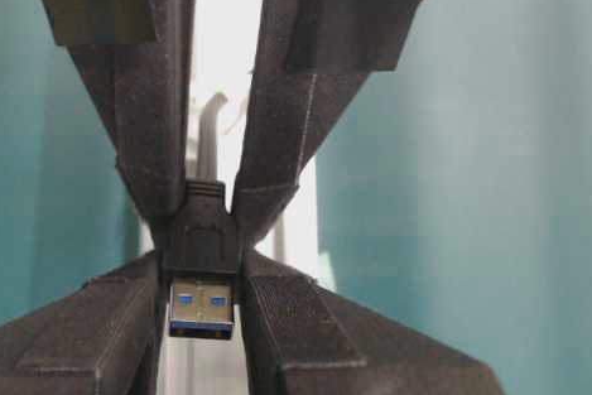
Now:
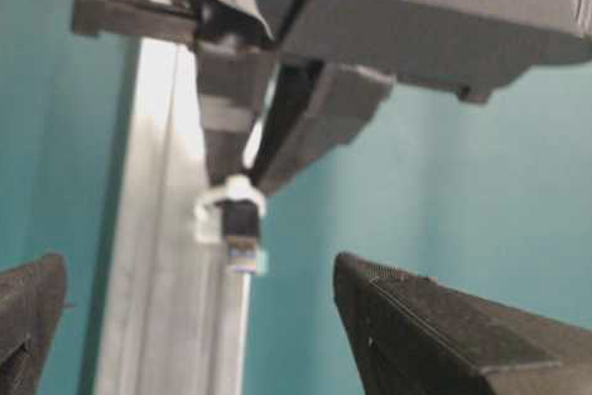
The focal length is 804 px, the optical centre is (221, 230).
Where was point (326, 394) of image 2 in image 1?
out of view
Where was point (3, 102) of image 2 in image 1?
out of view
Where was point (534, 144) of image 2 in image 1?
out of view
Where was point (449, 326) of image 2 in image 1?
on the gripper
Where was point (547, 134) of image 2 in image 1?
out of view
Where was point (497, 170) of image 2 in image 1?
out of view
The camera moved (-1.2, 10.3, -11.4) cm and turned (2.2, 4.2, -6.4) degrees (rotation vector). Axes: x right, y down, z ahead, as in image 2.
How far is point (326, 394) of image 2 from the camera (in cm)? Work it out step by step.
Match in image 1: out of view, so can't triangulate
Depth ≈ 35.7 cm
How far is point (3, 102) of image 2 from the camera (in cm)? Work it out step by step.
Match in image 1: out of view, so can't triangulate
Depth ≈ 39.7 cm
